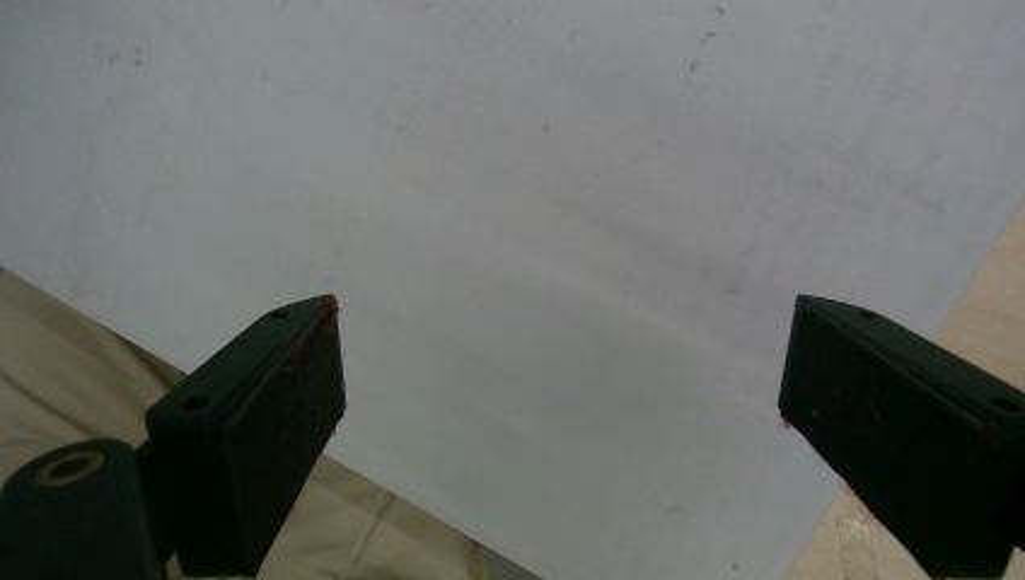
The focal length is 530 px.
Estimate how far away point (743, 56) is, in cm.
18.7
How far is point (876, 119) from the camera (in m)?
0.181
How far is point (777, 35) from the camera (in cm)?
18.4
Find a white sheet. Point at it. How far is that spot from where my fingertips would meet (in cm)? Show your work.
Where the fingertips would meet: at (553, 320), depth ≈ 11.2 cm
White sheet: at (545, 182), depth ≈ 20.7 cm
Forward = object depth - fingertip depth = 20.7 - 11.2 = 9.5 cm
Right of the fingertips ≈ 0.4 cm
Down from the fingertips ≈ -4.9 cm
Straight-line distance = √(forward² + right² + down²) = √(9.5² + 0.4² + (-4.9)²) = 10.7 cm
